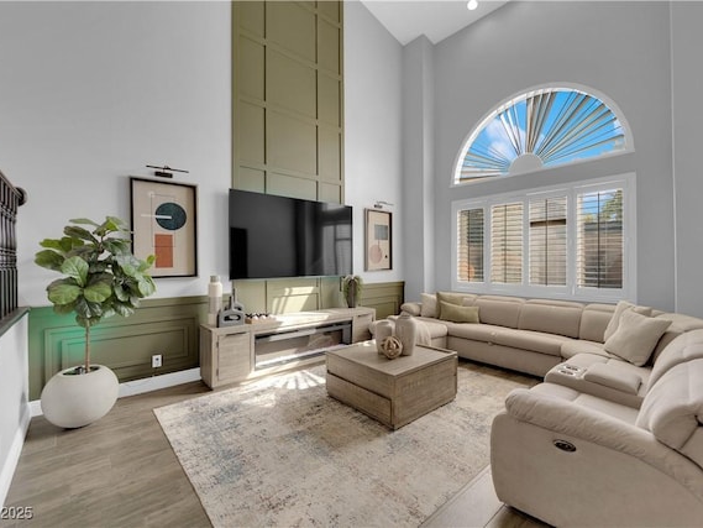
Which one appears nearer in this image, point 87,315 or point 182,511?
point 182,511

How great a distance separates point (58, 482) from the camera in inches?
78.0

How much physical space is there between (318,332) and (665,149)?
439cm

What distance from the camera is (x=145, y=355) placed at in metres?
3.34

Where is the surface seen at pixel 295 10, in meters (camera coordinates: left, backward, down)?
(0.73, -4.45, -3.35)

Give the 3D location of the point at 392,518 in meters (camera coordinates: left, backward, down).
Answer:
(-0.21, -1.66, 1.27)

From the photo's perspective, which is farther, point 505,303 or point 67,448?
point 505,303

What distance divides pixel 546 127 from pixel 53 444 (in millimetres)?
6044

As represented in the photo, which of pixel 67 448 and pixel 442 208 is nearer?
pixel 67 448

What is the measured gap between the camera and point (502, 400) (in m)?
3.04

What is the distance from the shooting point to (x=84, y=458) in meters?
2.22

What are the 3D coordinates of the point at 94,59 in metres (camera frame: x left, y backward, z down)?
(2.33, -3.09, -1.85)

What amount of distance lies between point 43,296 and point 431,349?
3.40m

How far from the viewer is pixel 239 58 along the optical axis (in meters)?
3.96

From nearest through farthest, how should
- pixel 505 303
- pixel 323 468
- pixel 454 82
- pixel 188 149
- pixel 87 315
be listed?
1. pixel 323 468
2. pixel 87 315
3. pixel 188 149
4. pixel 505 303
5. pixel 454 82

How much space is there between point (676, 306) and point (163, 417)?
16.0 ft

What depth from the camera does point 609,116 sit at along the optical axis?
13.0 ft

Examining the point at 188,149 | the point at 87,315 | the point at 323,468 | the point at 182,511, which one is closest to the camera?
the point at 182,511

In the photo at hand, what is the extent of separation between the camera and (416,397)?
2.65m

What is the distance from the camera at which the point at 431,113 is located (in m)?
5.66

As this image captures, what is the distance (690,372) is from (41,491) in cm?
345

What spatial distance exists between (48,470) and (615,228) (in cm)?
554

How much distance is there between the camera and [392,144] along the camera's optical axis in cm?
564
